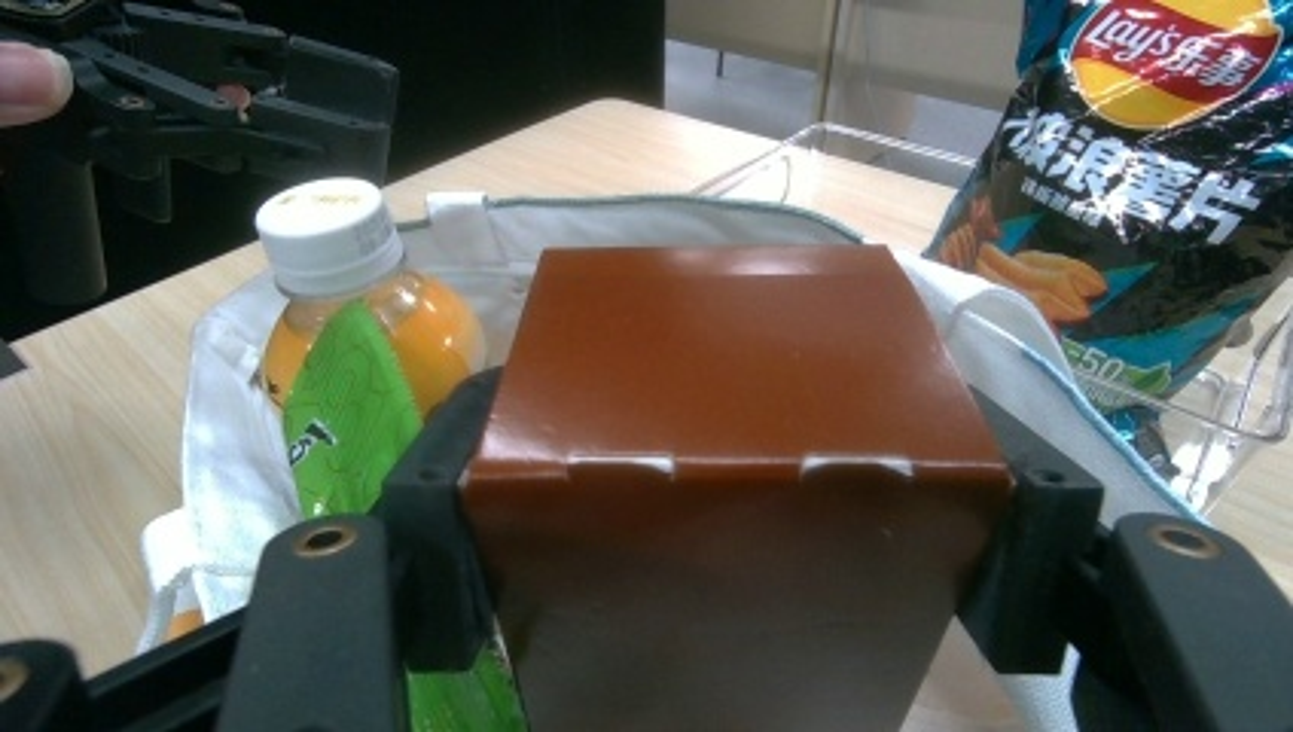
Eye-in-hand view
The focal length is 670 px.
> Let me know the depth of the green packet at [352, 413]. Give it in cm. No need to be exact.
14 cm or so.
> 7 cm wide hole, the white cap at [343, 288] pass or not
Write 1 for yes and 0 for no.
1
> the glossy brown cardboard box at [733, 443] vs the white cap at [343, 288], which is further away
I think the white cap.
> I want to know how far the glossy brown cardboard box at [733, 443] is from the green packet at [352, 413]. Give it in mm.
Around 102 mm.
